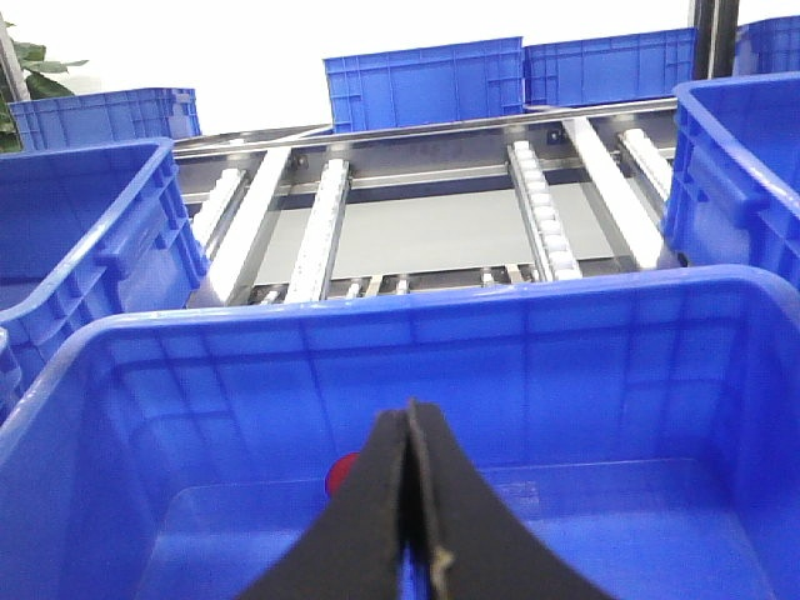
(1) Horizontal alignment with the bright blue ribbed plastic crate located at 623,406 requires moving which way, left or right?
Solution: right
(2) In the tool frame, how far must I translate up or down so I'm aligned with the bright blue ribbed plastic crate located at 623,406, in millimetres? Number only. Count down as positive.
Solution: 154
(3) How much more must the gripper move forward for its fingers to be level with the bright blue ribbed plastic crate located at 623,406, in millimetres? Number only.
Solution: 269
